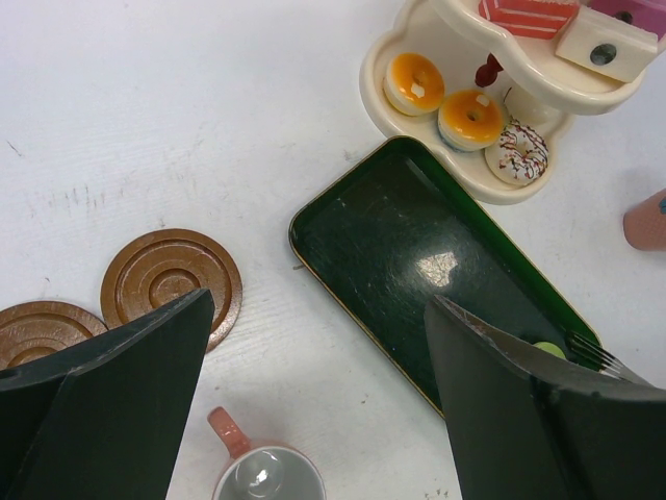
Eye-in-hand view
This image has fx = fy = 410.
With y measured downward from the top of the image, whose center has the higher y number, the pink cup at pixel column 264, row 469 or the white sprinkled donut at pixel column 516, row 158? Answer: the pink cup
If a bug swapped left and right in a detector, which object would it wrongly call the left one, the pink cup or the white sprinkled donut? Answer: the white sprinkled donut
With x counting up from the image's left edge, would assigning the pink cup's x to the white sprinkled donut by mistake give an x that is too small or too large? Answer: too small
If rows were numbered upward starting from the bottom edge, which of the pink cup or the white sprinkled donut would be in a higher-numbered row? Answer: the white sprinkled donut
